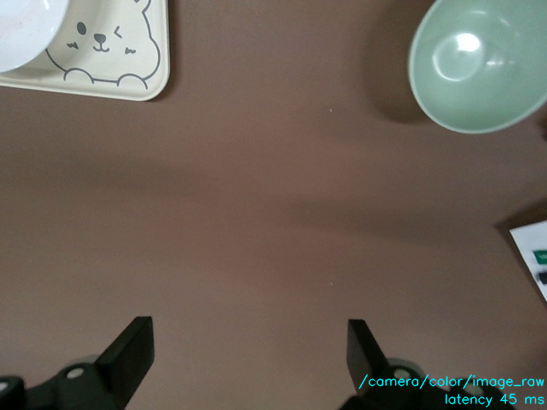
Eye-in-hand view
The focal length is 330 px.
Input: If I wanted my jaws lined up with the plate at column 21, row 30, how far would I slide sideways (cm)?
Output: Left 22.8cm
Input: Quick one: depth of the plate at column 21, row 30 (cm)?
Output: About 31.1cm
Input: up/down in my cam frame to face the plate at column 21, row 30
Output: Up
